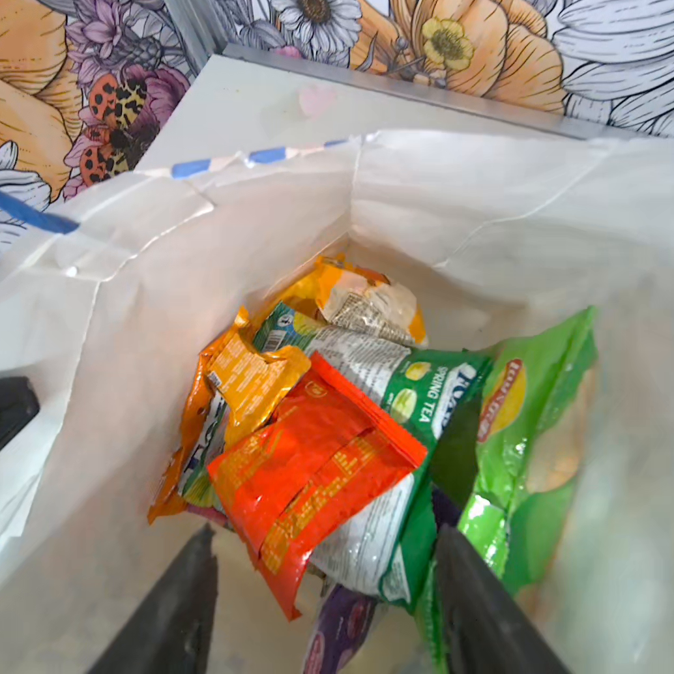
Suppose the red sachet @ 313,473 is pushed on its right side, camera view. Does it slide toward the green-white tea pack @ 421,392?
no

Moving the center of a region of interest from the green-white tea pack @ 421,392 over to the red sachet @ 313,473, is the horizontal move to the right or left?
left

